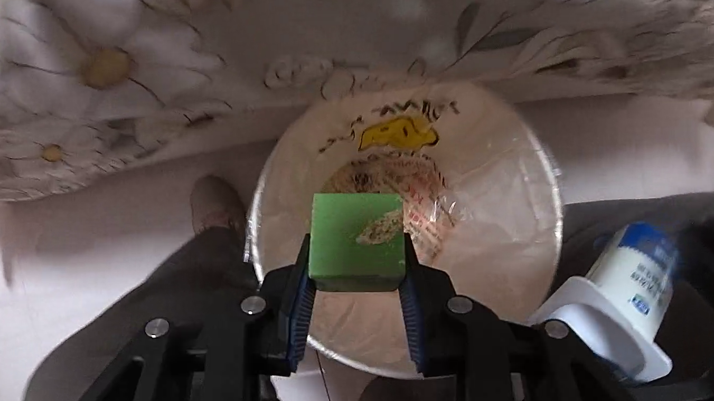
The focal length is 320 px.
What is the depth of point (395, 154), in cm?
44.7
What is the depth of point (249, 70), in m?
0.115
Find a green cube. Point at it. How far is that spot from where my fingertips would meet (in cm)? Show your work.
Where the fingertips would meet: at (360, 249), depth ≈ 13.1 cm
Green cube: at (357, 229), depth ≈ 10.0 cm
Ahead = object depth − fingertip depth = 10.0 − 13.1 = -3.1 cm
Right of the fingertips ≈ -0.1 cm
Down from the fingertips ≈ -1.4 cm
Straight-line distance = √(ahead² + right² + down²) = √((-3.1)² + (-0.1)² + (-1.4)²) = 3.4 cm
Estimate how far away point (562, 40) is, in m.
0.119
